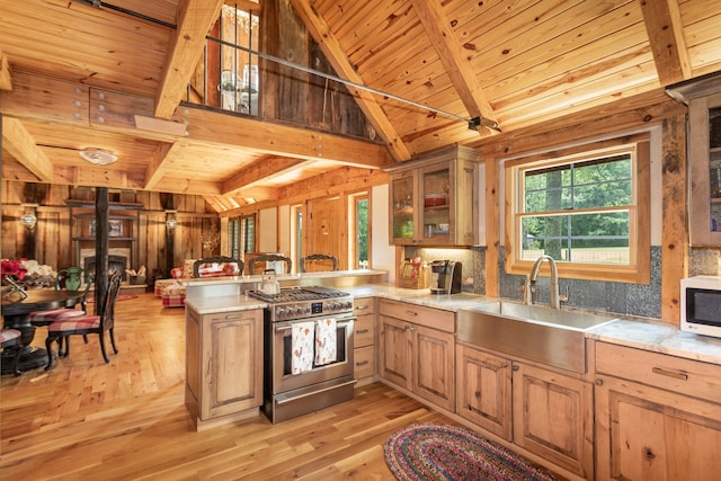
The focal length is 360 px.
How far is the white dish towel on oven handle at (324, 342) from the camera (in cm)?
299.2
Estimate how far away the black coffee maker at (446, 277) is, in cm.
340.0
